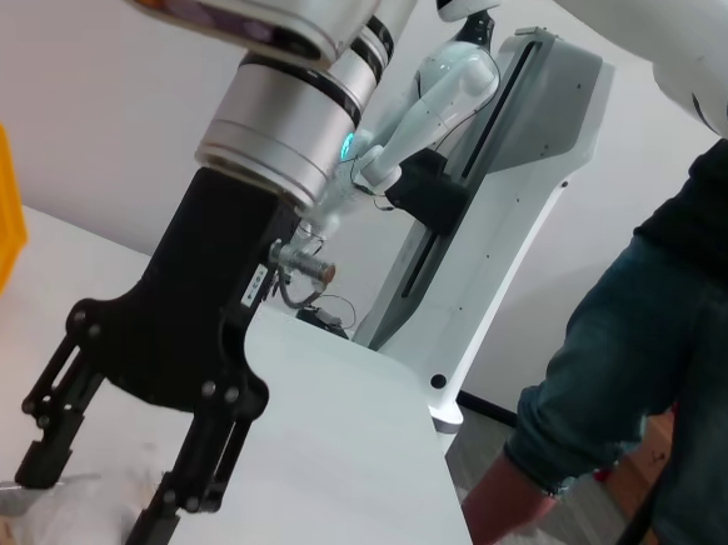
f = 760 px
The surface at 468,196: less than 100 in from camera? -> Yes
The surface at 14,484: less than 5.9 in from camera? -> No
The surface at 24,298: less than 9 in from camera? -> No
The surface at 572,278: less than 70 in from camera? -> No
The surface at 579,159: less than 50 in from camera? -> No
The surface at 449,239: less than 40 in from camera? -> No
